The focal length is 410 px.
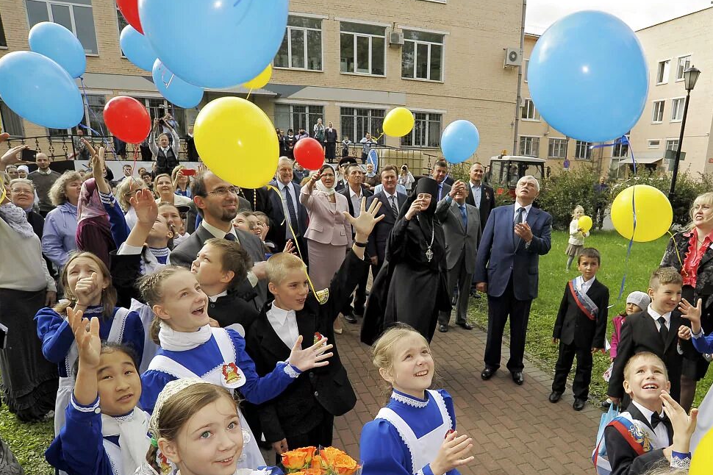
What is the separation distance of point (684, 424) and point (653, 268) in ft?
28.7

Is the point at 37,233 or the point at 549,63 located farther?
the point at 37,233

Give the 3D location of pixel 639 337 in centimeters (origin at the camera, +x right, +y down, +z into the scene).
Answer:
(218, 77, 314)

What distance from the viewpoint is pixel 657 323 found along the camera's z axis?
3.15 meters

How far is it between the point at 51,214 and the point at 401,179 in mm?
5510

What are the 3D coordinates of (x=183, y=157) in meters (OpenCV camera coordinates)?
(-7.04, -3.24, 16.92)

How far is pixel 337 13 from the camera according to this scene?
20073mm

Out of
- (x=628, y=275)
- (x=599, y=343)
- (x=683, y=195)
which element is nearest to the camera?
(x=599, y=343)

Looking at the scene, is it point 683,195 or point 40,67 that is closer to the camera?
point 40,67

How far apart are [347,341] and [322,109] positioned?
56.8 feet

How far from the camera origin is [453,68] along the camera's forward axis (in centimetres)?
2253

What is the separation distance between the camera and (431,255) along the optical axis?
3999 millimetres

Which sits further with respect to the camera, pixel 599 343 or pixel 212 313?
pixel 599 343

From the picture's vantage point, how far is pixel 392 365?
1.98 metres

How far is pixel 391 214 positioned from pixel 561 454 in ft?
11.6

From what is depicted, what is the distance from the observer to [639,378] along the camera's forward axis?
2.17 metres

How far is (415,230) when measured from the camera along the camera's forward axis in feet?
13.0

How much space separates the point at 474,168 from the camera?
647cm

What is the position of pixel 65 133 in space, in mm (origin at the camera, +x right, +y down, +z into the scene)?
(-11863, -4243, 17054)

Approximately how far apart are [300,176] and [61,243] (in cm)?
474

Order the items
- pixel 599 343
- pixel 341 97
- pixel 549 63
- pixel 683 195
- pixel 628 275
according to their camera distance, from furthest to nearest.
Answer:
pixel 341 97, pixel 683 195, pixel 628 275, pixel 599 343, pixel 549 63

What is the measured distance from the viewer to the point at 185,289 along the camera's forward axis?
2008 mm

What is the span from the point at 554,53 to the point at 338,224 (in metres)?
3.32
